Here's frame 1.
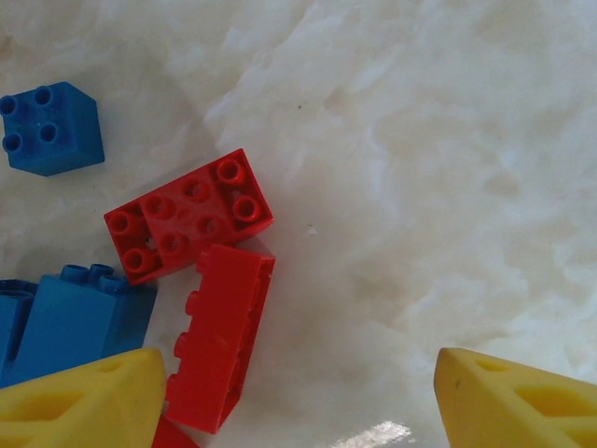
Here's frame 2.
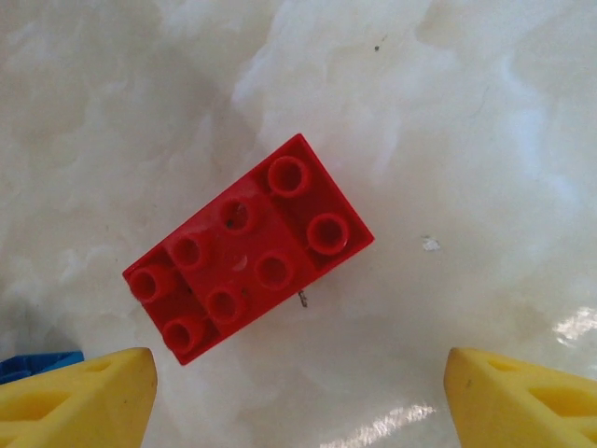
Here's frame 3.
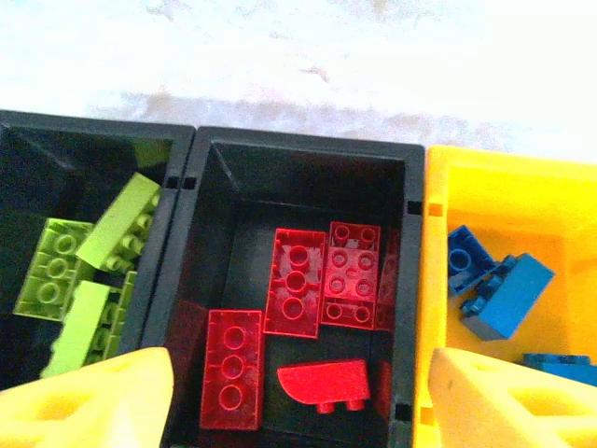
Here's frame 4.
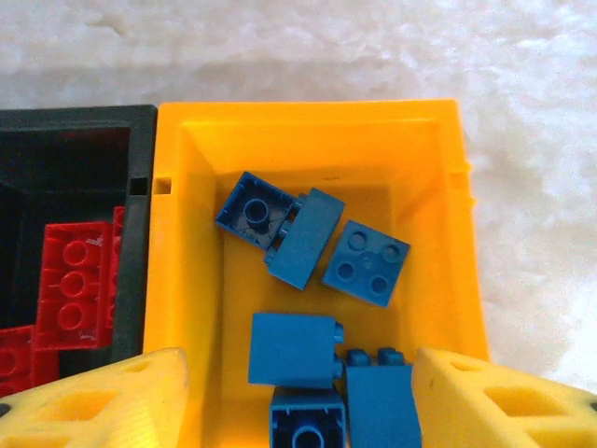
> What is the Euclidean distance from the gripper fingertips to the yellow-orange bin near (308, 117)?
94 millimeters
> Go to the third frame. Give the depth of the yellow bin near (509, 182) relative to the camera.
187 millimeters
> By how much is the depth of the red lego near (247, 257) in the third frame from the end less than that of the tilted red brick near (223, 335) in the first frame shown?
35 millimeters
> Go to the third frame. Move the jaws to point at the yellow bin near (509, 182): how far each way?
108 millimeters to the right; 12 millimeters up
